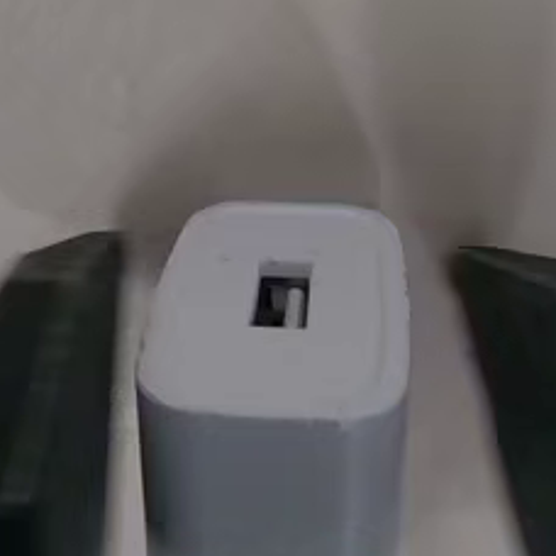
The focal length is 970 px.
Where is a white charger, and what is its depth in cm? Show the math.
Pixel: (276, 347)
Opposite edges: (144, 460), (400, 469)
Span in pixels = √((400 − 144)² + (469 − 460)²) = 256 px
Real span ≈ 2.1 cm
Depth = focal length × real span ÷ span in pixels = 970 × 2.1 ÷ 256 = 8.0 cm
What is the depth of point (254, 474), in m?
0.078
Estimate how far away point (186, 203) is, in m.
0.107
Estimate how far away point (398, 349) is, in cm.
8.2
